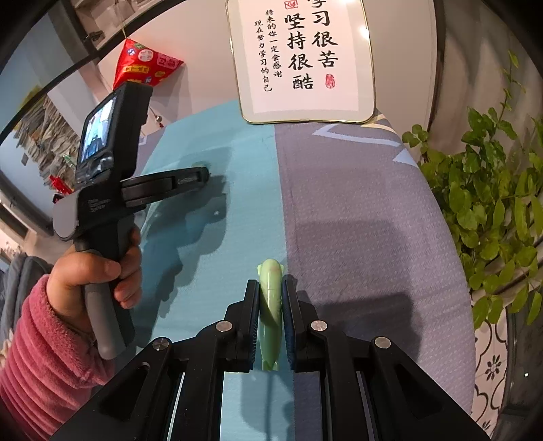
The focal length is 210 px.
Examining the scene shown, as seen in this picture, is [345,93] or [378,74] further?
[378,74]

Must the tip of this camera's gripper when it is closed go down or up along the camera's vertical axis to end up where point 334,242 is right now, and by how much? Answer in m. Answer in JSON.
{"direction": "up", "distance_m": 0.028}

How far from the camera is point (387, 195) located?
170 mm

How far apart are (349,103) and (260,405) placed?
1.064ft

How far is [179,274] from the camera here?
18.8cm

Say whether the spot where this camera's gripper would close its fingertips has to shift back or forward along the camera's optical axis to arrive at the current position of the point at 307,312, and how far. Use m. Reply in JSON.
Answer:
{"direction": "back", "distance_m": 0.041}

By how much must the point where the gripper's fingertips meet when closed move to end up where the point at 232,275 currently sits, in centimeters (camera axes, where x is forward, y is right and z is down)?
(4.4, -3.2, 0.1)

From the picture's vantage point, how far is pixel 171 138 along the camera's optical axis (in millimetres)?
358

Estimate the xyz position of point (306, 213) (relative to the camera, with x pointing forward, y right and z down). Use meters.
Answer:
(0.185, 0.033, -0.017)

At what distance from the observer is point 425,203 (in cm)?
15.4

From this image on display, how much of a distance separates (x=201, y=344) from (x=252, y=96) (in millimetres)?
306

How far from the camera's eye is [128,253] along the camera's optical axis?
13.9 centimetres

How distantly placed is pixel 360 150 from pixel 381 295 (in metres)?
0.158

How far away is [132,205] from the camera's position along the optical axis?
4.44 inches

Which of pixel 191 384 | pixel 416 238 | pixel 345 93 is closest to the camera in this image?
pixel 191 384

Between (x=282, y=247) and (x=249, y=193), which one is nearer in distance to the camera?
(x=282, y=247)

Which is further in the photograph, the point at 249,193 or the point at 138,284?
the point at 249,193

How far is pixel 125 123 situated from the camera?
10.2 centimetres

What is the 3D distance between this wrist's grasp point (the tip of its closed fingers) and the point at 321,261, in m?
0.051

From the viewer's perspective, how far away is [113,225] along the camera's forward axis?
0.123 m

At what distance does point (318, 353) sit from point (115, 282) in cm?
14.9

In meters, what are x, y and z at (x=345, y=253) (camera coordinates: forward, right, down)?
(0.156, 0.059, 0.017)

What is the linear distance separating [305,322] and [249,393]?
0.304 ft

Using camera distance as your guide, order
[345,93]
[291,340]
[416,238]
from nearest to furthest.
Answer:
[291,340] < [416,238] < [345,93]

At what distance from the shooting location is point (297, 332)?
0.073 metres

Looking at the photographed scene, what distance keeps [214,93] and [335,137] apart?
502 mm

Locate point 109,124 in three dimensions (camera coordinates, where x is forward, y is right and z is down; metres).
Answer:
(0.095, -0.107, -0.072)
